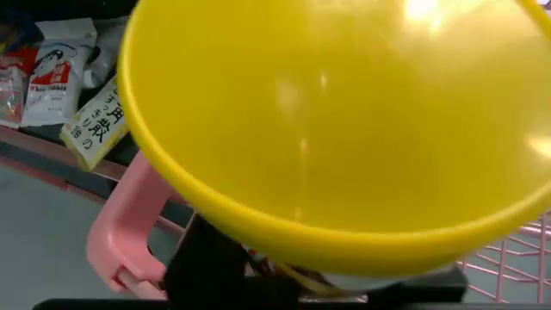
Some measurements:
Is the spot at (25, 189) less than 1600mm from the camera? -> Yes
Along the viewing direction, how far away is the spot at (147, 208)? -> Approx. 147mm
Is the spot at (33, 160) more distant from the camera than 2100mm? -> No
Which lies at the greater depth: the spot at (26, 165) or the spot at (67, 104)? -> The spot at (26, 165)
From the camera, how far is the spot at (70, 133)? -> Approx. 465mm
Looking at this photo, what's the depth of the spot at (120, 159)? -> Approx. 444mm
